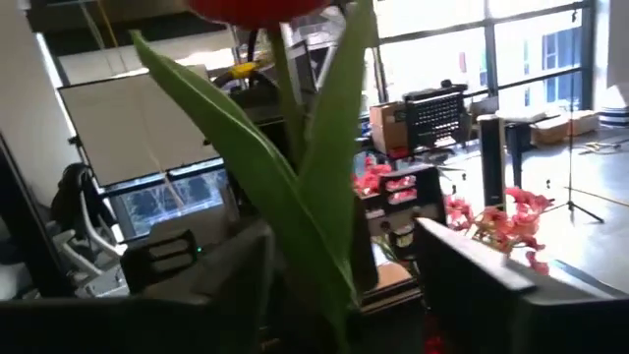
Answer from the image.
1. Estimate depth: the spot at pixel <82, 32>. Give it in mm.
~2877 millimeters
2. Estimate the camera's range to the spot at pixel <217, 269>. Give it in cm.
~6.8 centimeters
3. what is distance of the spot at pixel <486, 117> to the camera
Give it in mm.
~2383 millimeters
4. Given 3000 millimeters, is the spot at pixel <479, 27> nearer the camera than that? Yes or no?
no
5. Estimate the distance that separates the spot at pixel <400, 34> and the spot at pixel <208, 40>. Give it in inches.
~86.7 inches
